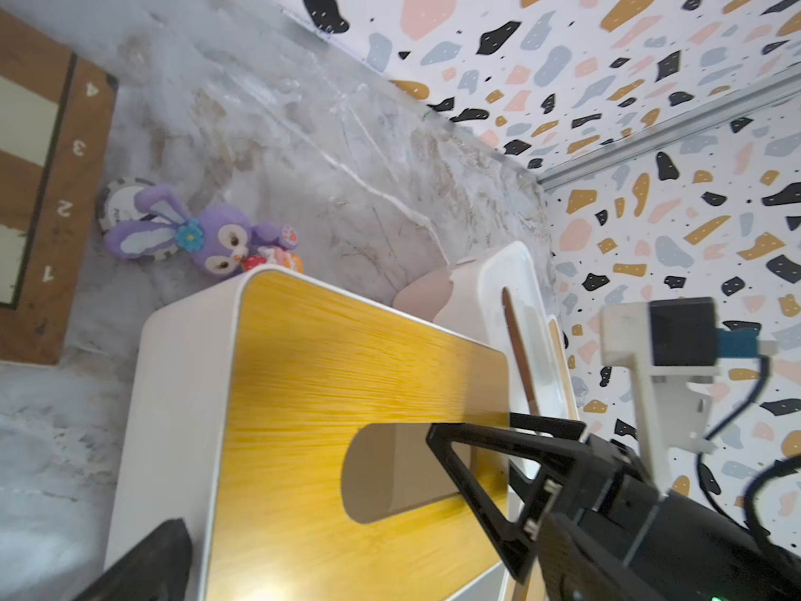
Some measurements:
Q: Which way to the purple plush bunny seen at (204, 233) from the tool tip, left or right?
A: left
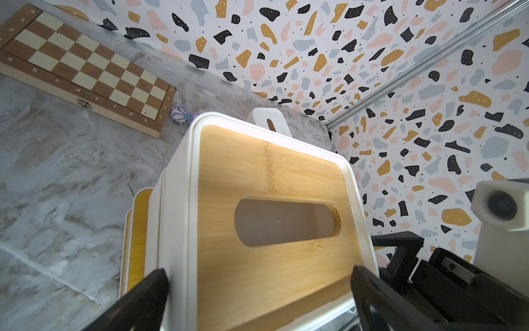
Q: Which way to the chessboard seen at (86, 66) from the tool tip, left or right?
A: left
